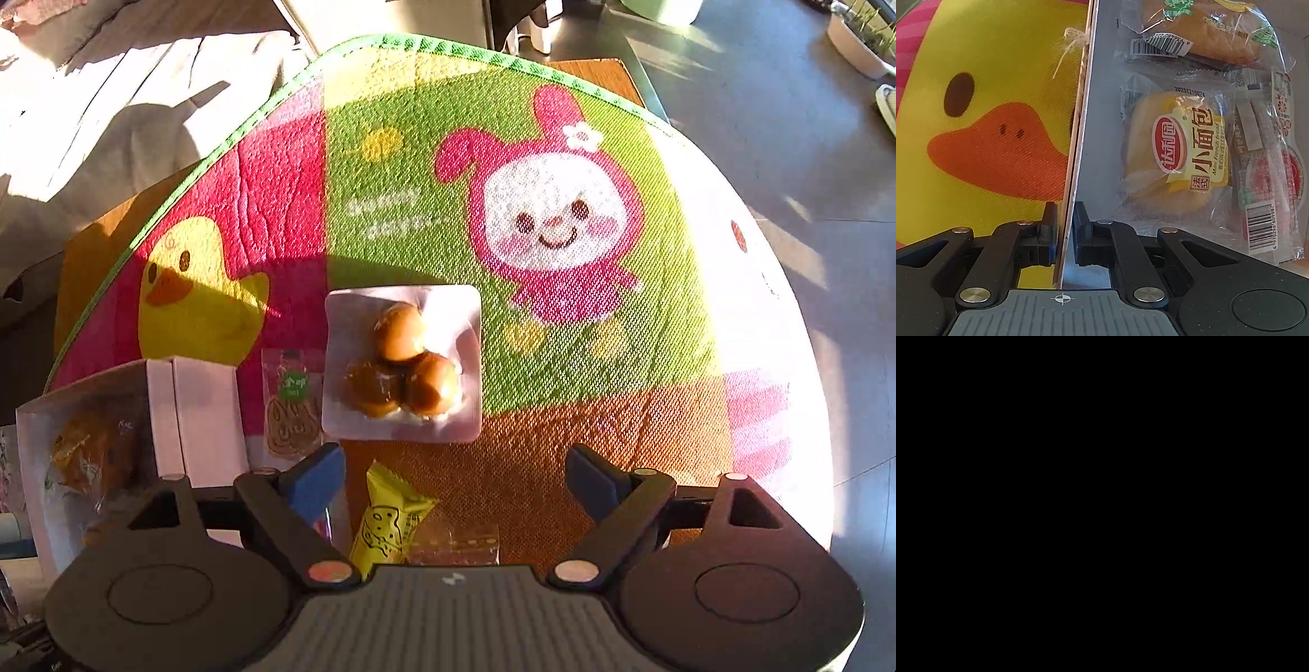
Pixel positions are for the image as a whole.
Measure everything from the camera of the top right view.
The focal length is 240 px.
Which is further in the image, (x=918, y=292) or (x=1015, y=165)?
(x=1015, y=165)

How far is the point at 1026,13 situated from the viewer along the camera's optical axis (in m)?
0.17

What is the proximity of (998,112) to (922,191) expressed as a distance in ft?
0.30

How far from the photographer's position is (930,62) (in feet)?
0.51

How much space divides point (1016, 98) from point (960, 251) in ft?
0.41

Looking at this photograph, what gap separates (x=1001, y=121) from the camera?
0.535 ft

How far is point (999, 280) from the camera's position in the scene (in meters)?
0.06

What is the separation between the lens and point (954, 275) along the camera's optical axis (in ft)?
0.21

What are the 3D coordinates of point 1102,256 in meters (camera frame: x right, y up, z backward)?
(0.001, -0.036, -0.094)

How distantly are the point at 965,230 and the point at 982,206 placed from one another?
0.09 metres

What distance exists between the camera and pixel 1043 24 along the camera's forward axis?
168mm

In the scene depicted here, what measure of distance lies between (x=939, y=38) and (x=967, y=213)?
0.513 ft

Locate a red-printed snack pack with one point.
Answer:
(1270, 174)

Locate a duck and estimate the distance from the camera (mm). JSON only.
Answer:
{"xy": [982, 114], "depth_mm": 162}

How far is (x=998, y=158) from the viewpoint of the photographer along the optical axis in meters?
0.16

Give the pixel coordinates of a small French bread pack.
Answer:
(1175, 154)

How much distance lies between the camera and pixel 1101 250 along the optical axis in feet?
0.31

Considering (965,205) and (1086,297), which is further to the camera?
(965,205)

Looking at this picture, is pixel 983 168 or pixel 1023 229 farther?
pixel 983 168

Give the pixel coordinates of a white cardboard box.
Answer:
[1089, 98]

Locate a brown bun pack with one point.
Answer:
(1199, 23)

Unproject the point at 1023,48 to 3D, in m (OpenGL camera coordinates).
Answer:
(-0.060, 0.094, -0.166)
